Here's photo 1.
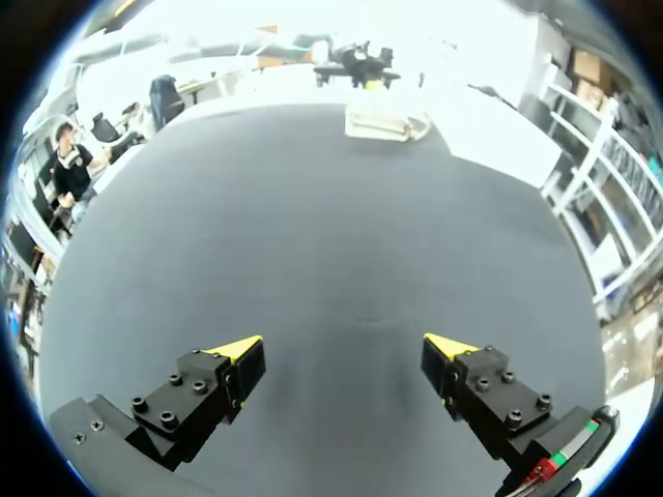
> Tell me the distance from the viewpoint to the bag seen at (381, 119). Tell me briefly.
About 0.413 meters from the camera.
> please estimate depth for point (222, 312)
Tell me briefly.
Somewhere near 0.198 meters.
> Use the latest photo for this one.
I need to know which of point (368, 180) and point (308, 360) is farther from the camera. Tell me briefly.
Point (368, 180).
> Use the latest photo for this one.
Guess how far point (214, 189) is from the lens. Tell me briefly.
Roughly 0.306 meters from the viewpoint.
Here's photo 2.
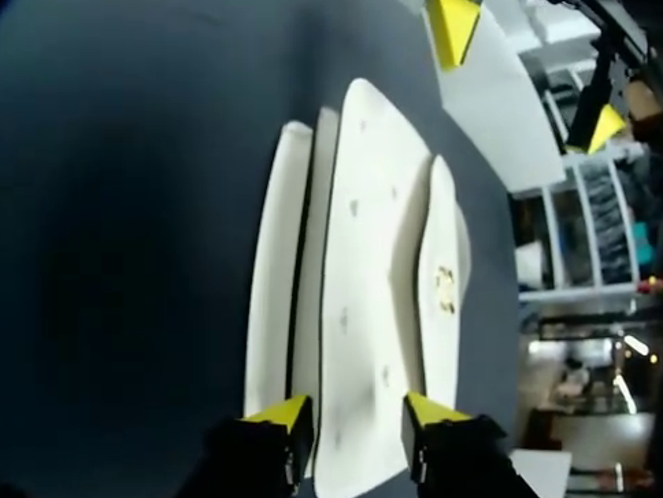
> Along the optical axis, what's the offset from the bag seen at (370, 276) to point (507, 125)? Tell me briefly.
0.253 meters farther.
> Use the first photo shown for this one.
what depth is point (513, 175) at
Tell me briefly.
0.412 meters or so.
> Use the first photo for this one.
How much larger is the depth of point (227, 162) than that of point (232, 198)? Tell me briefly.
Estimated 0.060 meters.
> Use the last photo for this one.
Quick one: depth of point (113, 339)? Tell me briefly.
It's 0.096 meters away.
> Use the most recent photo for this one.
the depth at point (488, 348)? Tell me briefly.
Close to 0.353 meters.
